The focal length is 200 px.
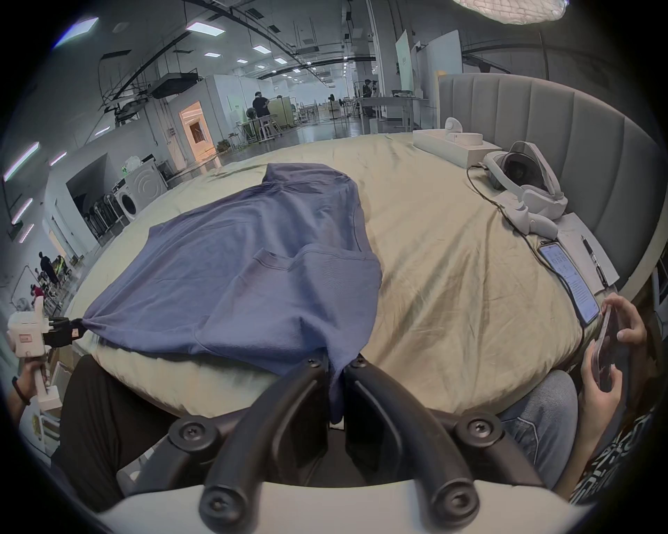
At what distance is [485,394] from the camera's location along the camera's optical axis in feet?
0.403

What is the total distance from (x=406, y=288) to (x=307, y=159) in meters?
0.638

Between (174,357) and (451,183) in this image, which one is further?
(451,183)

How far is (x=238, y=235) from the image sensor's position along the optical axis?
356mm

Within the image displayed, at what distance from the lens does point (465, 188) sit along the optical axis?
374mm

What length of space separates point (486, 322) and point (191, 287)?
41.6 centimetres

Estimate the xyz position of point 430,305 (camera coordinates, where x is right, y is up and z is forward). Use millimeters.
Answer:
(107, -42, 200)

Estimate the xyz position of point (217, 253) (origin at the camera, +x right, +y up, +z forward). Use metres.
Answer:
(-0.216, 0.026, 0.327)

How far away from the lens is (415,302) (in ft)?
0.676

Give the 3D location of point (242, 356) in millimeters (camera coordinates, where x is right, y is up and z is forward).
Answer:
(-83, -81, 156)

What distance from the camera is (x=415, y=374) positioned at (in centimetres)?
15.4

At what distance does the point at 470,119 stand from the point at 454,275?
32.39 inches

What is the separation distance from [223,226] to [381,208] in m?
0.337

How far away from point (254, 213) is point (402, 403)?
1.414ft

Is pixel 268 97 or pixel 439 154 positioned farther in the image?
pixel 268 97

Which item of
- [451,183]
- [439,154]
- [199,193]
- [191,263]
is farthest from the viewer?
[199,193]

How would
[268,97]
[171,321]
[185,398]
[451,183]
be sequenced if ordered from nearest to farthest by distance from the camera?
[185,398] → [171,321] → [451,183] → [268,97]

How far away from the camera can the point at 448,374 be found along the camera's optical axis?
0.146 m

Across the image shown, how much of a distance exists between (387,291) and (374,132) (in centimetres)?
385.4

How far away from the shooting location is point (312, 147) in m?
0.807

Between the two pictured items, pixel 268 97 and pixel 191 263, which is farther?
pixel 268 97

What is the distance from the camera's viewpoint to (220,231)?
38.3cm

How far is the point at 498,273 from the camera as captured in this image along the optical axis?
0.210 meters
